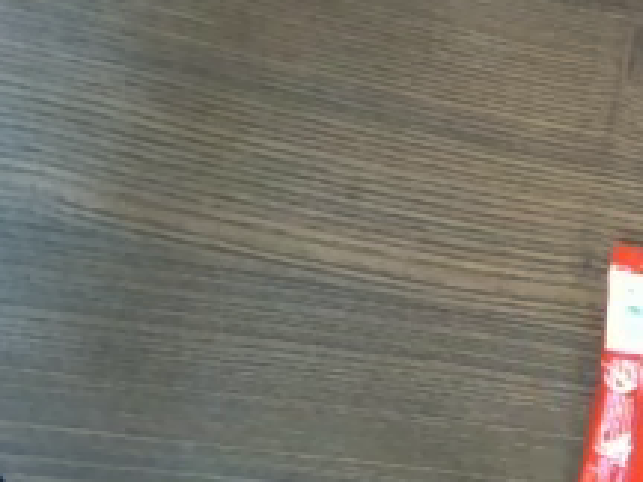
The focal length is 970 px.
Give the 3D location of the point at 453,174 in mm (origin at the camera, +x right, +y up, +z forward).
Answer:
(41, 21, 295)

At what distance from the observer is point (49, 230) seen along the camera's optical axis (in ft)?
0.954

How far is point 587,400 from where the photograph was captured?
0.962ft

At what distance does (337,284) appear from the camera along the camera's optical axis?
293 mm

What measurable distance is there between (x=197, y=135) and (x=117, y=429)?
0.086 meters

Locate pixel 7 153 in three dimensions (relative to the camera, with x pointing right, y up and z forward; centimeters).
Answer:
(-8.6, 2.5, 29.1)

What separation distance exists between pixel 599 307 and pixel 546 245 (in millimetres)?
26

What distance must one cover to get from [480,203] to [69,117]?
122mm

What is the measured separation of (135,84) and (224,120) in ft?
0.089

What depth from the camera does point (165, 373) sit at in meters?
0.290

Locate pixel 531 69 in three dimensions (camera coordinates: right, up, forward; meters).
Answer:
(0.066, 0.054, 0.297)

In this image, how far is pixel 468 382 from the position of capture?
0.960ft

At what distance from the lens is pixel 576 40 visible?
0.298 meters

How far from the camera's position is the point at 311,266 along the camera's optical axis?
0.292 metres

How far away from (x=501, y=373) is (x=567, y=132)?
7.8cm

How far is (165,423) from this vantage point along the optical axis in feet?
0.951

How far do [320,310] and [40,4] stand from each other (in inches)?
4.70

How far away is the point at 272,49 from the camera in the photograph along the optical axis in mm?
295
